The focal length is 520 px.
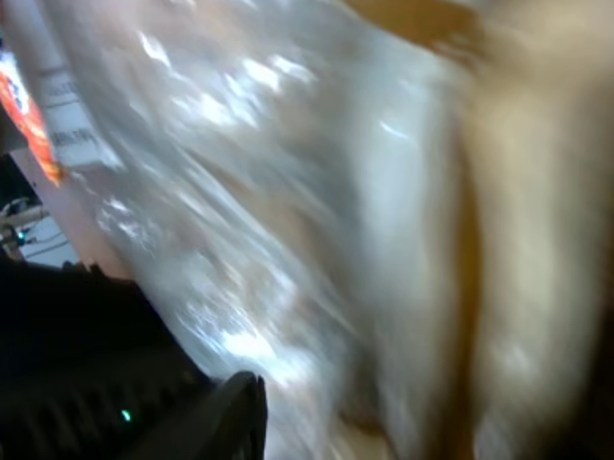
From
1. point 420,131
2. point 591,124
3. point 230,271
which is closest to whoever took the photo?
point 591,124

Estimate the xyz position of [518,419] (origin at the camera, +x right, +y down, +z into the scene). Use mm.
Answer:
(32, 28, 74)

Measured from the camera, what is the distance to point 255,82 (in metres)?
0.11

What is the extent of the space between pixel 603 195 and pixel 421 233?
0.103 ft

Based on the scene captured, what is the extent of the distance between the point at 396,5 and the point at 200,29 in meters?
0.06

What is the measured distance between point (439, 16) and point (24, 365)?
109 millimetres

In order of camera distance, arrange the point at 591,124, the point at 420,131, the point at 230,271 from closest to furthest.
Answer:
the point at 591,124 < the point at 420,131 < the point at 230,271

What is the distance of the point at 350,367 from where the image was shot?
117 millimetres

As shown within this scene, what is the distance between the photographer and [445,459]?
102 mm

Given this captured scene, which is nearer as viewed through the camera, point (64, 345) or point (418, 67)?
point (418, 67)

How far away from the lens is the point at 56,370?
12.2 centimetres

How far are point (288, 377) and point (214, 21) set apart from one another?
88 mm

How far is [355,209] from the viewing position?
0.314 ft

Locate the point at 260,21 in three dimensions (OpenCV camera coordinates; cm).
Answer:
(-0.9, -4.0, 9.9)

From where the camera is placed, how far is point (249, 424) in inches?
3.48

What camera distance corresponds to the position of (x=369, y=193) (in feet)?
0.30

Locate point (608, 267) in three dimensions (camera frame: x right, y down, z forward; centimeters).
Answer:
(4.0, 0.5, 6.3)

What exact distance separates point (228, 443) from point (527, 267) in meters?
0.05

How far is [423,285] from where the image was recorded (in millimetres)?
90

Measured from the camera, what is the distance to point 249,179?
0.12m

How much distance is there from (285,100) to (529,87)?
0.05 meters

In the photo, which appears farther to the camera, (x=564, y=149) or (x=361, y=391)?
(x=361, y=391)
